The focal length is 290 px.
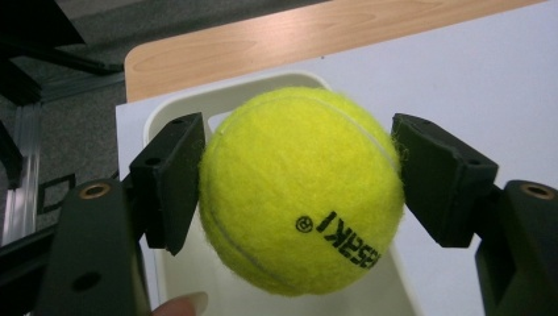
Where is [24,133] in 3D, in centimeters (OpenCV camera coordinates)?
(-93.9, -9.0, 104.5)

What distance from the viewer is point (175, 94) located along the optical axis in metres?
0.28

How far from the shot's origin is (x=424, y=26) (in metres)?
0.33

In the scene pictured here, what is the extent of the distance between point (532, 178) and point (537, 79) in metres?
0.11

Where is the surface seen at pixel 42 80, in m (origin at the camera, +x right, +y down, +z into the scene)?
(-0.961, -0.314, 1.152)

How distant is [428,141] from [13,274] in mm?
109

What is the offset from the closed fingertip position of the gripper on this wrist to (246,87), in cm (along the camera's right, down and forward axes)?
(-2.2, -3.4, 4.9)

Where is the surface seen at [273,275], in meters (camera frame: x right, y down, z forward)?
(-0.002, 0.030, 0.072)

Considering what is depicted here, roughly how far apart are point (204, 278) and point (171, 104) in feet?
0.39

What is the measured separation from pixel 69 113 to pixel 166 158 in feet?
4.22

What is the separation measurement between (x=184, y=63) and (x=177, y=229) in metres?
0.28

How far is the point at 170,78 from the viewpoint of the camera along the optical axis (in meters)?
0.31

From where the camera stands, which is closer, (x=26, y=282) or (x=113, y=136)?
(x=26, y=282)

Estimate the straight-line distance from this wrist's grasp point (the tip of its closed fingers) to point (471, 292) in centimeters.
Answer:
17.8

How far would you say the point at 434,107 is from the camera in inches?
10.07

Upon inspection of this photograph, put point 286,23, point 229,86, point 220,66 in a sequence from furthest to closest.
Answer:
point 286,23
point 220,66
point 229,86

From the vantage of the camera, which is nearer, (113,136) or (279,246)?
(279,246)

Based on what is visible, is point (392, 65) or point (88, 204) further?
point (392, 65)

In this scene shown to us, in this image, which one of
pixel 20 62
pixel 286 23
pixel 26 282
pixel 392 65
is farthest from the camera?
pixel 20 62

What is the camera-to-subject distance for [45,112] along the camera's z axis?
3.581ft

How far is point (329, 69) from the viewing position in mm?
280

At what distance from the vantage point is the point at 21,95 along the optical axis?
1.05 meters

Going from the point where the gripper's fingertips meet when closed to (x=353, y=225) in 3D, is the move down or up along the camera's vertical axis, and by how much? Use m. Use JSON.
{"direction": "down", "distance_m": 0.021}

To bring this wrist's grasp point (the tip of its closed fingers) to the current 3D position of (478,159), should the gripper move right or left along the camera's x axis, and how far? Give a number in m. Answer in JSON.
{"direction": "right", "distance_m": 0.046}

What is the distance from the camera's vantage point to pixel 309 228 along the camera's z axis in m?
0.07

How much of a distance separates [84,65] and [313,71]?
1.15 m

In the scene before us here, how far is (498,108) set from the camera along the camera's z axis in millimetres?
252
